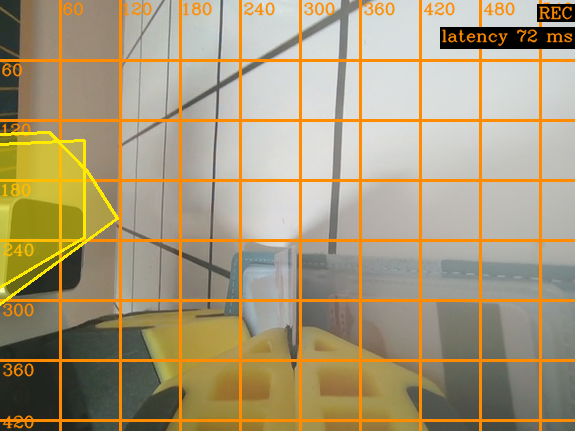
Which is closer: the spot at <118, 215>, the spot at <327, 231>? The spot at <327, 231>
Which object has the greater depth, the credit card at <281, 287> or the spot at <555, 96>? The credit card at <281, 287>
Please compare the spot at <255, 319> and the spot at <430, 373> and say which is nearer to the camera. The spot at <430, 373>
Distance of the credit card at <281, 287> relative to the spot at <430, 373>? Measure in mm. 55mm
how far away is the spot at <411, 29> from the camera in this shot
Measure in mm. 93mm
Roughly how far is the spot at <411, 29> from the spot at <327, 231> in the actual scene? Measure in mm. 63mm
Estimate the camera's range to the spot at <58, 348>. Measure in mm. 138mm
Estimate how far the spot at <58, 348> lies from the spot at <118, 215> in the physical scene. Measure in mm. 335mm
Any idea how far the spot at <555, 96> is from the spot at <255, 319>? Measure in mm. 118mm
